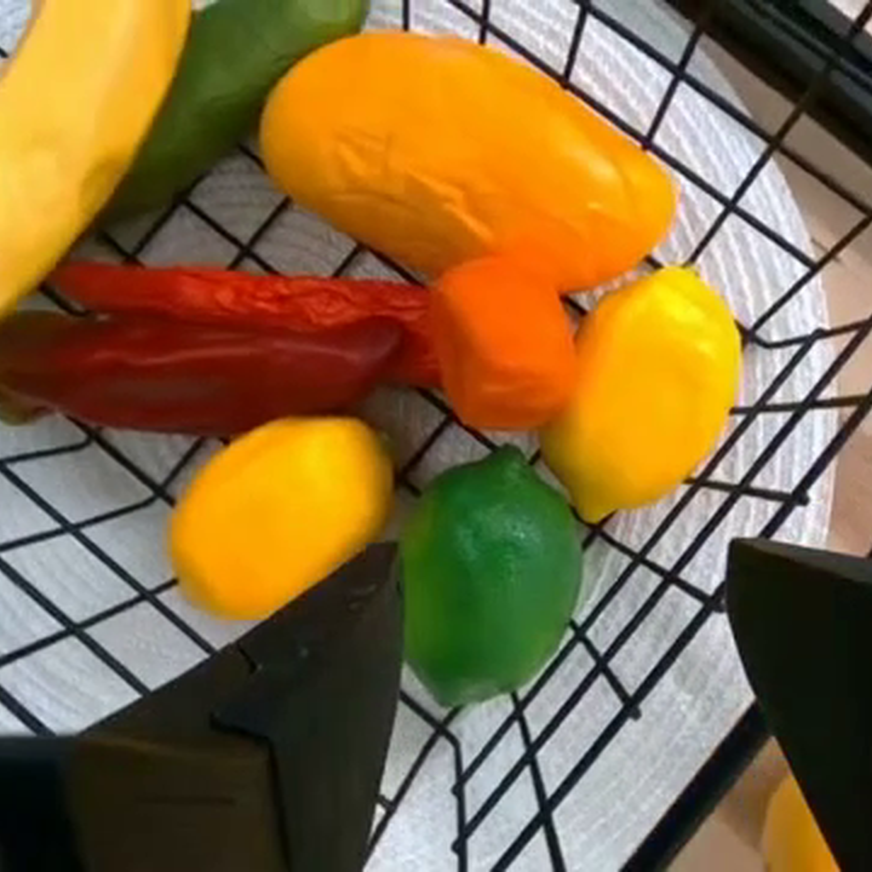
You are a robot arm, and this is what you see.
Viewing this image upside down (turned, not mirrored), which side of the mango is the lemon on, right or left?
Answer:
left
If a tool sits on the left side of the red chilli in the camera's view and pushes it sideways, will the red chilli move away from the gripper?
Answer:
no
To put a marker next to the lemon on the side nearest the mango, should it go on the right or left of the lemon in the photo?
Answer:
left
Which horizontal direction in the image must a gripper holding the lime-green fruit at x=488, y=570 go to deliver it to the red chilli, right or left?
Answer:
left
If the robot must leave behind whichever item appears nearer the bottom of the photo, which of the red chilli or the mango does it take?
Answer:
the mango
